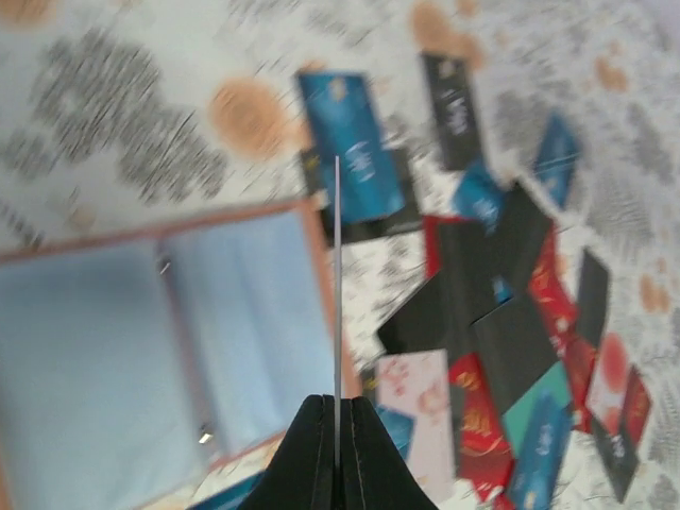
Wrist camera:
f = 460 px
(1) What's the distance from my viewpoint to the black card at pixel x=445, y=69 in centimetres? Just the number.
Solution: 33
(2) How far from the black card at pixel x=445, y=69 is the blue VIP card at pixel x=345, y=130 in centimetres? Just the number.
Solution: 11
(3) Please estimate the real-world length of the blue VIP card at pixel x=345, y=130, taking its longest visible dimension. Report lengths in centimetres. Just the number.
Solution: 9
